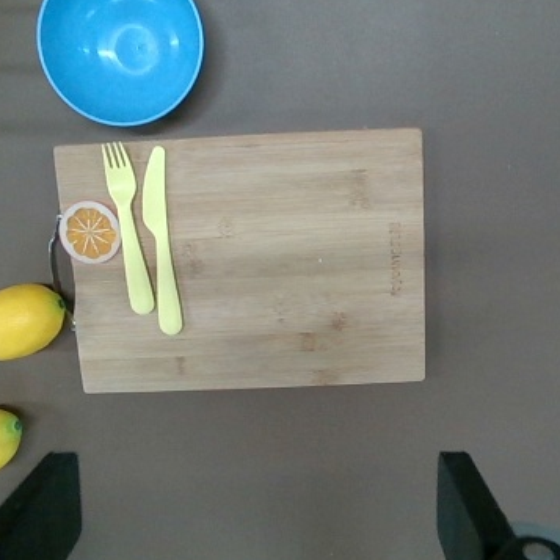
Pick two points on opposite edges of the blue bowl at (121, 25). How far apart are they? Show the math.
Physical span ≈ 13.4 cm
Opposite edges: (47, 76), (194, 2)
Span in pixels = √((194 − 47)² + (76 − 2)²) = 165 px
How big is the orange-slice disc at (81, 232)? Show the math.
Physical span ≈ 5.7 cm
Opposite edges: (58, 232), (120, 232)
Span in pixels = 120 − 58 = 62 px
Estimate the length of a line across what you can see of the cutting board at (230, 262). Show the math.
Physical span ≈ 32.3 cm
Opposite edges: (72, 268), (422, 255)
Span in pixels = √((422 − 72)² + (268 − 255)²) = 350 px
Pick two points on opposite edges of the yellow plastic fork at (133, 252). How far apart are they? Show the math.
Physical span ≈ 15.6 cm
Opposite edges: (115, 143), (143, 312)
Span in pixels = √((143 − 115)² + (312 − 143)²) = 171 px
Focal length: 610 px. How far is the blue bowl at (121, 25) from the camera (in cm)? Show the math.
Distance = focal length × physical span / span in pixels = 610 × 13.4 / 165 = 49.5 cm
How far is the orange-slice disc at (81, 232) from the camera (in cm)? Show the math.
Distance = focal length × physical span / span in pixels = 610 × 5.7 / 62 = 56.1 cm
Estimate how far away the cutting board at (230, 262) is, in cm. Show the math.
Distance = focal length × physical span / span in pixels = 610 × 32.3 / 350 = 56.3 cm
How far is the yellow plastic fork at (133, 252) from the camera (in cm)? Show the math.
Distance = focal length × physical span / span in pixels = 610 × 15.6 / 171 = 55.6 cm
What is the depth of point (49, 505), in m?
0.13
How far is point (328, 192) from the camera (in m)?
0.55
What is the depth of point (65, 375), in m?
0.60
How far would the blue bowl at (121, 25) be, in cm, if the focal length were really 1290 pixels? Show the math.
Distance = focal length × physical span / span in pixels = 1290 × 13.4 / 165 = 104.8 cm
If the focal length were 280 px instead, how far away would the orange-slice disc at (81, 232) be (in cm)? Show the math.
Distance = focal length × physical span / span in pixels = 280 × 5.7 / 62 = 25.7 cm
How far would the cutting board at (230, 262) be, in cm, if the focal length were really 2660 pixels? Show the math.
Distance = focal length × physical span / span in pixels = 2660 × 32.3 / 350 = 245.5 cm
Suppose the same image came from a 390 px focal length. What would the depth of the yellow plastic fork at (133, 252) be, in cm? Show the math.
Distance = focal length × physical span / span in pixels = 390 × 15.6 / 171 = 35.6 cm
